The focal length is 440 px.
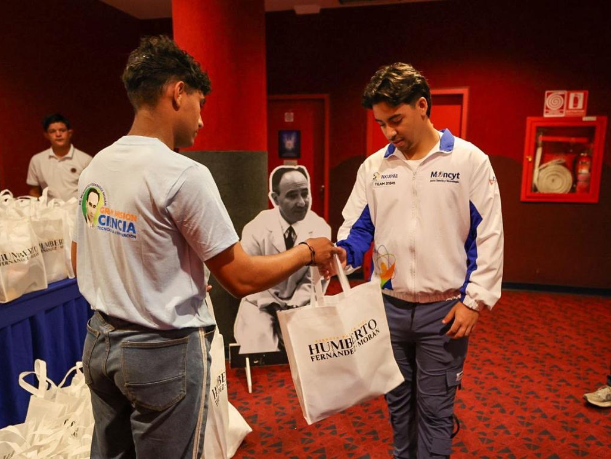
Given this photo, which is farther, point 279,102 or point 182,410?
point 279,102

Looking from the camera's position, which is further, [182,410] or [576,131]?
[576,131]

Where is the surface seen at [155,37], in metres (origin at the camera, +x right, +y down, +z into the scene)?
(-0.37, -0.47, 1.08)

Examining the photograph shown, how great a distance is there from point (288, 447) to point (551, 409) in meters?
1.59

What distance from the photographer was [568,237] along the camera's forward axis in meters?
5.00

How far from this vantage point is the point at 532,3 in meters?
4.76

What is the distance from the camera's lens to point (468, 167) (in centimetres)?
148

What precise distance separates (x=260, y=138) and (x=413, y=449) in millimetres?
2279

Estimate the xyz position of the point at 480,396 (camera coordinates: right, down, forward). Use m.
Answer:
(1.11, 1.06, 2.81)

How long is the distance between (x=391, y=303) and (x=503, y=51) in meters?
4.40

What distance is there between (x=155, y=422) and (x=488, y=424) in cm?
210

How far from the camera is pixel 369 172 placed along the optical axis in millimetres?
1686

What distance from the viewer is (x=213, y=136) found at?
293 centimetres

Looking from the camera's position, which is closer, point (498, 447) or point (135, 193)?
point (135, 193)

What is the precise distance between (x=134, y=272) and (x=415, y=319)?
3.24ft

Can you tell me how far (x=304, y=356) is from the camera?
1353 mm

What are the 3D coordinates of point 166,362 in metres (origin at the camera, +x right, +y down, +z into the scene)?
(-0.33, 0.31, 1.04)

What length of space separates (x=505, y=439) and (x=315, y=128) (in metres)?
4.15

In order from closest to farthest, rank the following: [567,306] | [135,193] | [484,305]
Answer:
[135,193]
[484,305]
[567,306]

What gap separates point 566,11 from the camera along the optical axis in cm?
469

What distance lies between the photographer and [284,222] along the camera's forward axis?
2.99 metres

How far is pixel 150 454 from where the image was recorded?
1079 millimetres

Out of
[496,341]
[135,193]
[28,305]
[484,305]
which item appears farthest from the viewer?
[496,341]
